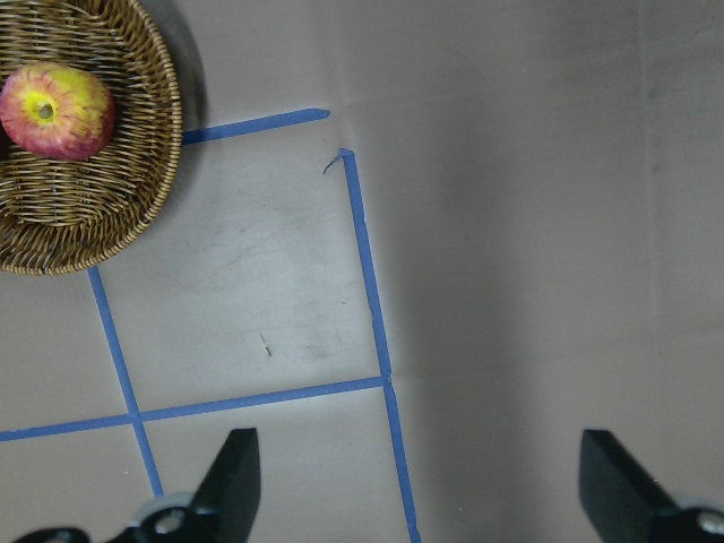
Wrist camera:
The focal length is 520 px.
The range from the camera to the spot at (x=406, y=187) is 43.4 cm.
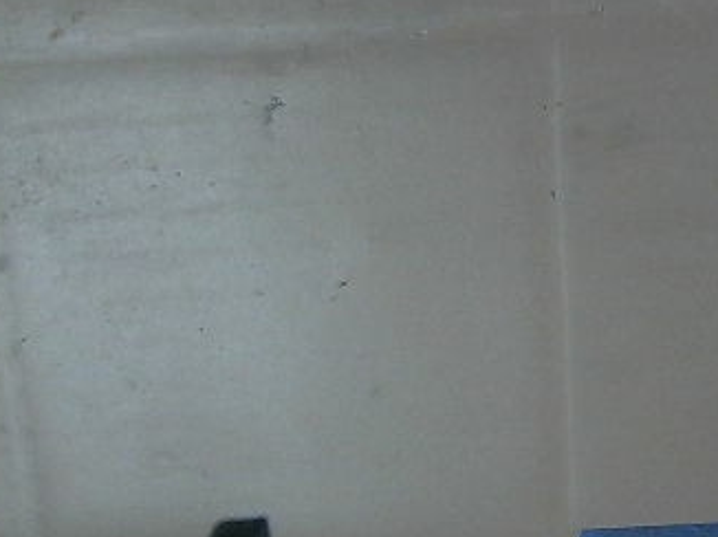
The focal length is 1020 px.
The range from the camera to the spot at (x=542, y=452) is 47.0 cm.
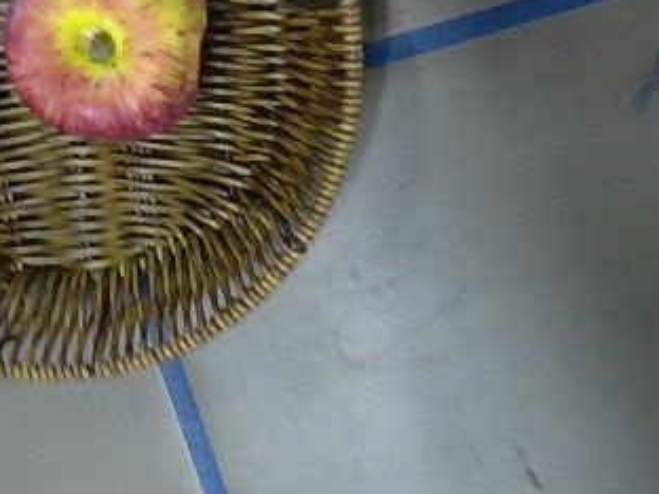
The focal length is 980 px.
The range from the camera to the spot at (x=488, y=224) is 39.8 cm.
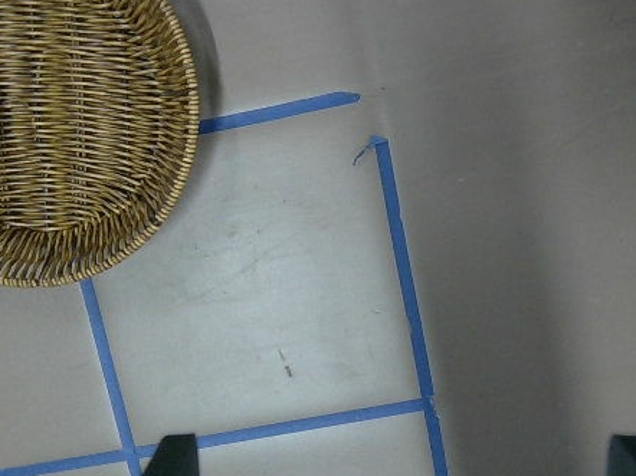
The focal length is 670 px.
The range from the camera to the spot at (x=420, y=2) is 46.0 cm.
